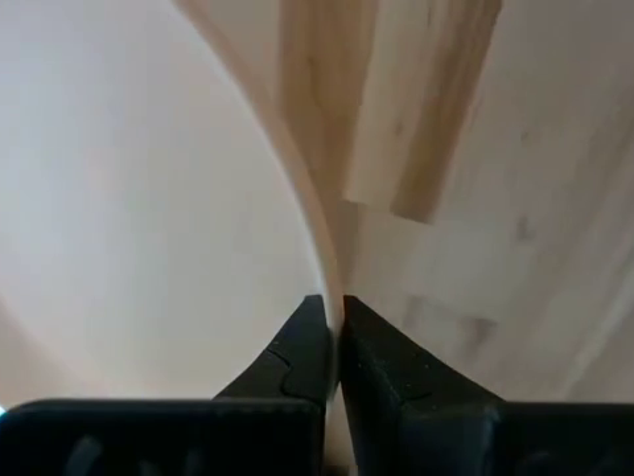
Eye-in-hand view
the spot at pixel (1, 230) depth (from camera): 0.146m
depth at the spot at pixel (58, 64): 0.099m
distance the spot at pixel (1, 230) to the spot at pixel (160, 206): 0.079m
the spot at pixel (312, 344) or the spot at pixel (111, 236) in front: the spot at pixel (312, 344)
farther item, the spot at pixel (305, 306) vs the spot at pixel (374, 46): the spot at pixel (374, 46)
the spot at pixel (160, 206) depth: 0.110m
